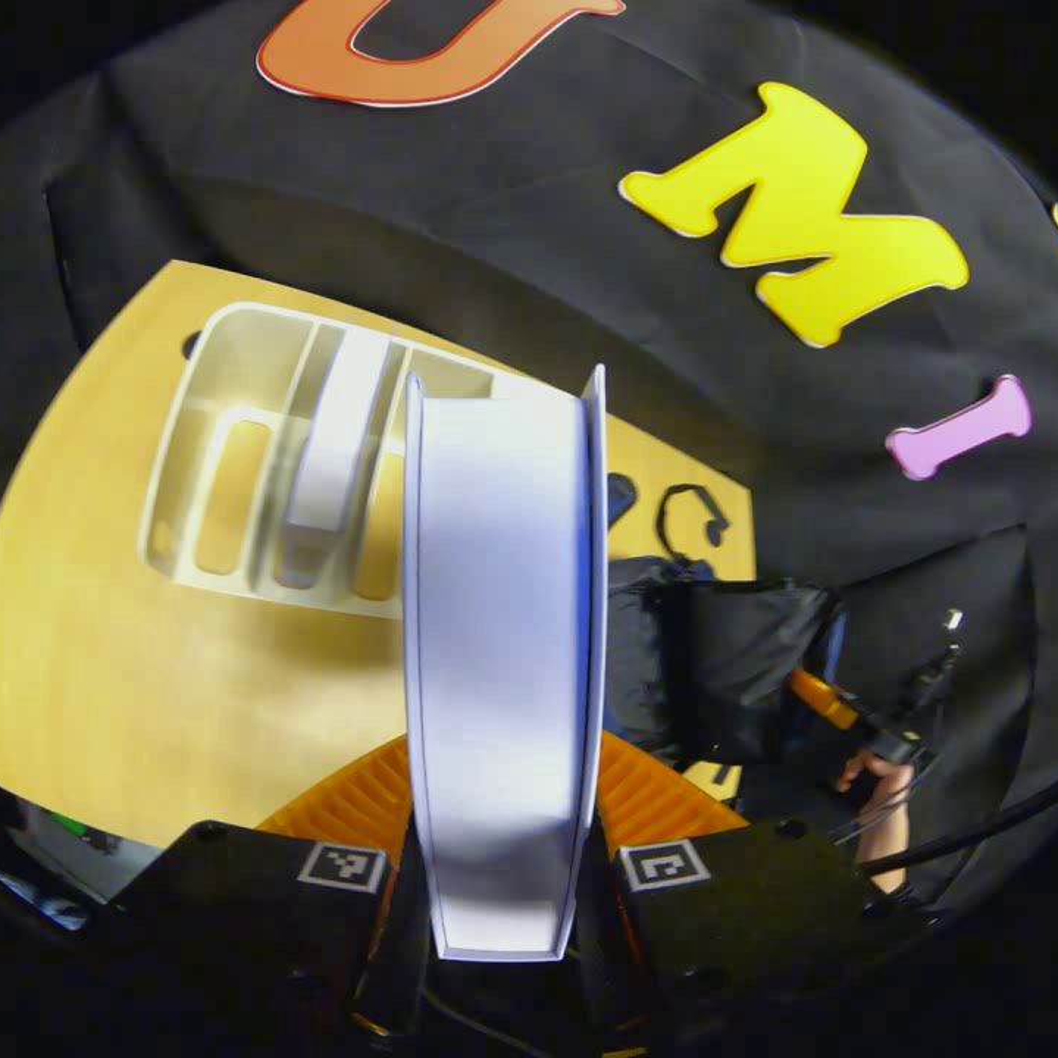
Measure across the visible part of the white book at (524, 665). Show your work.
Physical size ≈ 4.3 cm
Edges: (406, 665), (603, 665)
Apparent size = 603 − 406 = 197 px
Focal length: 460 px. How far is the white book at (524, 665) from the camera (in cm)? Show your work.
Depth = focal length × physical size ÷ apparent size = 460 × 4.3 ÷ 197 = 10.0 cm
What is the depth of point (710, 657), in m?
0.51
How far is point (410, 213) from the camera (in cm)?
36.0
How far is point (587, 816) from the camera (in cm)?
8.6
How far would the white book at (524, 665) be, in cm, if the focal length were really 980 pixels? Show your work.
Depth = focal length × physical size ÷ apparent size = 980 × 4.3 ÷ 197 = 21.4 cm
